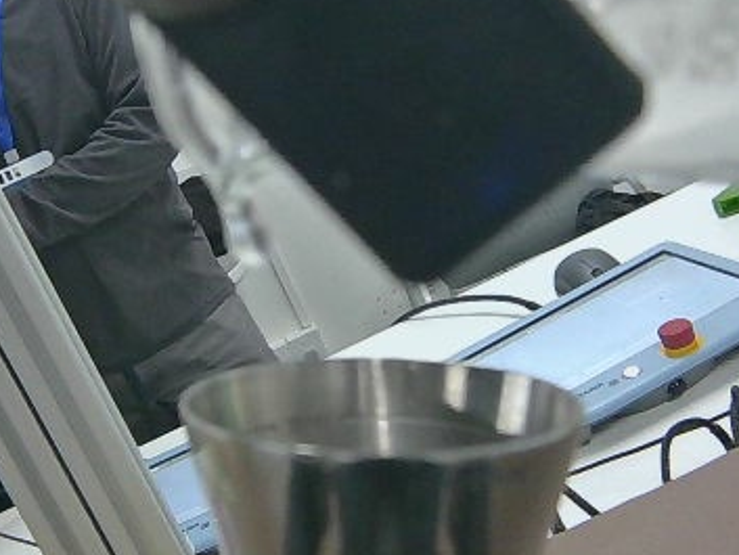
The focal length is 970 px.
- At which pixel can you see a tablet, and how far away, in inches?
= x=629, y=342, 35.8 inches
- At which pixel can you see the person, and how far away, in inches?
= x=72, y=197, 52.8 inches
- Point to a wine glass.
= no wine glass in view
